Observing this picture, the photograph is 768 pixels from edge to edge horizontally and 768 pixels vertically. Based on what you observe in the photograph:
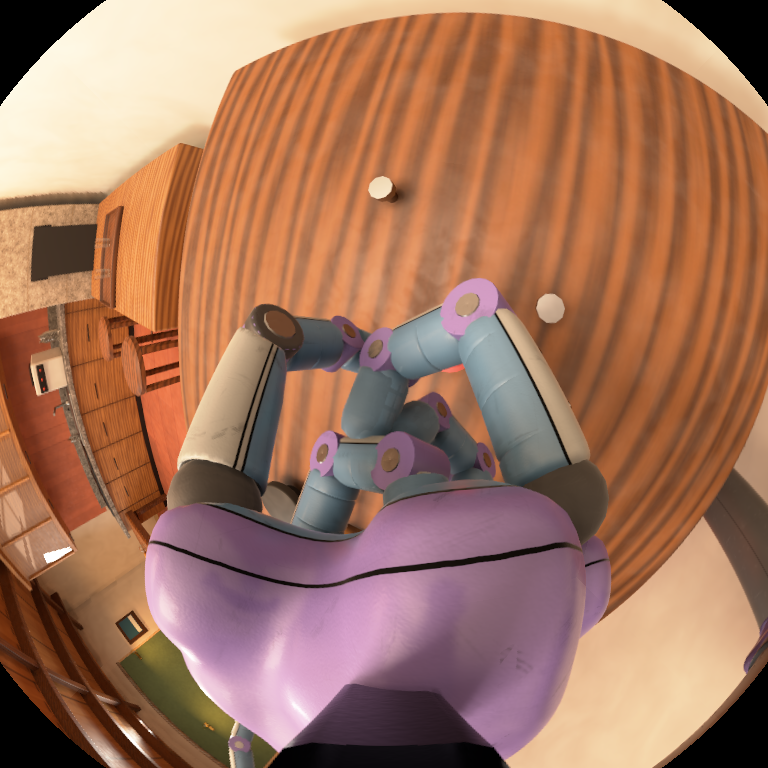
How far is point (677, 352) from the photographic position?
18.3 cm

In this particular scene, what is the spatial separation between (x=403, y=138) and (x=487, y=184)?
113 millimetres

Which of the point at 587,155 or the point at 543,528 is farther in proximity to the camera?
the point at 587,155

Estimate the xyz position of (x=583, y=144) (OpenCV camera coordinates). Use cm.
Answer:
(20.4, -24.5, 16.6)

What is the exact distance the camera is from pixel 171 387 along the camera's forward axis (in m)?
2.105

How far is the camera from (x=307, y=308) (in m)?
0.344

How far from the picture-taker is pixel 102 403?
2076 mm

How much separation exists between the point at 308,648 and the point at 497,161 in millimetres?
346

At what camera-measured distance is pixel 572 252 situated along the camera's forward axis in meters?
0.212

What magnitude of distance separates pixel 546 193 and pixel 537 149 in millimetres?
53

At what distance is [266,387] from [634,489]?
390mm

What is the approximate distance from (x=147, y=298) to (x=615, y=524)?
157.5 centimetres

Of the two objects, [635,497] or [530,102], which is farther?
[635,497]

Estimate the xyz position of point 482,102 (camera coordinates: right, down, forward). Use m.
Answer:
(0.108, -0.308, 0.190)

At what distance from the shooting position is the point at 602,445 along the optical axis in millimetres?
243

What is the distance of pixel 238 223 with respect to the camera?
0.356 m

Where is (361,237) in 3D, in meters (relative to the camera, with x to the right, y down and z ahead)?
(-0.025, -0.165, 0.292)

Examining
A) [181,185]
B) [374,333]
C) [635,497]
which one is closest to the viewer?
[374,333]

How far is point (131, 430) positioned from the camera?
8.262 ft

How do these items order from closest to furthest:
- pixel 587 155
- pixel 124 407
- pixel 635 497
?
pixel 587 155
pixel 635 497
pixel 124 407

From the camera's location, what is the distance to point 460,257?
0.847 feet

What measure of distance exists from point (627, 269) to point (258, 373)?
0.315 meters

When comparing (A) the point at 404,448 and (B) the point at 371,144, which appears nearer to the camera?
(A) the point at 404,448
